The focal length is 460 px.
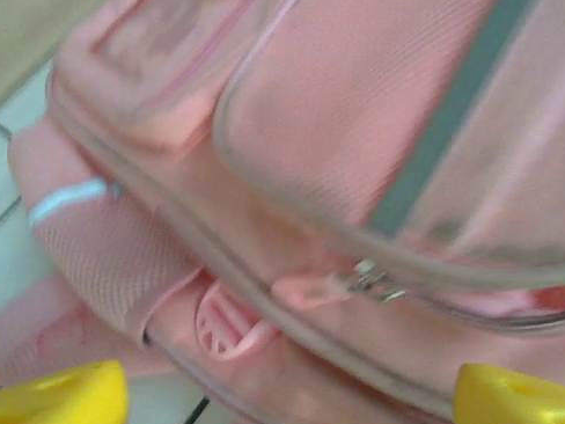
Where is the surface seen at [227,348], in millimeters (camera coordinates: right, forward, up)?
(-22, 182, -54)

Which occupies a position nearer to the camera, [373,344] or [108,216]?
[373,344]

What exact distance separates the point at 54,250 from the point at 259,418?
0.130 m

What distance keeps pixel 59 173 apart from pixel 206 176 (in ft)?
0.347

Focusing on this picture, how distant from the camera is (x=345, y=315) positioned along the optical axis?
148 mm

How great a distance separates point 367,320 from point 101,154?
155 millimetres

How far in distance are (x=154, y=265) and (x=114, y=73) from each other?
106 millimetres

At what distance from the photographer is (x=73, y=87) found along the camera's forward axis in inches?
9.70

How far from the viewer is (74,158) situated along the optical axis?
246 millimetres

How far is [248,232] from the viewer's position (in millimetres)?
171

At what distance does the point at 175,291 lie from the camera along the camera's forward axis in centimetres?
19.8

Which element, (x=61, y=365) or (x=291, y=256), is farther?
(x=61, y=365)

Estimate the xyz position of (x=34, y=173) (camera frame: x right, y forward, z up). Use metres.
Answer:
(-0.135, 0.248, 0.021)

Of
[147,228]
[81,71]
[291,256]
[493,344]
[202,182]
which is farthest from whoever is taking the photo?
[81,71]

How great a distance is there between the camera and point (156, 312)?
0.200 meters

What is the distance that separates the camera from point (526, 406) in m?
0.072

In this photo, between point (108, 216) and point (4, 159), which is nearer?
point (108, 216)

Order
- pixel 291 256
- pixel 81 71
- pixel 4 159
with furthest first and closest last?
pixel 4 159 → pixel 81 71 → pixel 291 256

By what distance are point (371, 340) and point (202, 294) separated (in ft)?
0.273

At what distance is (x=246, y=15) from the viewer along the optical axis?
217 mm

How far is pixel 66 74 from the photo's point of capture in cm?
25.6

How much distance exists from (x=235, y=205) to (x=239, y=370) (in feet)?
0.211

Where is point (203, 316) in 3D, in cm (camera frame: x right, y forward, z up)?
(-3.3, 19.1, -4.4)
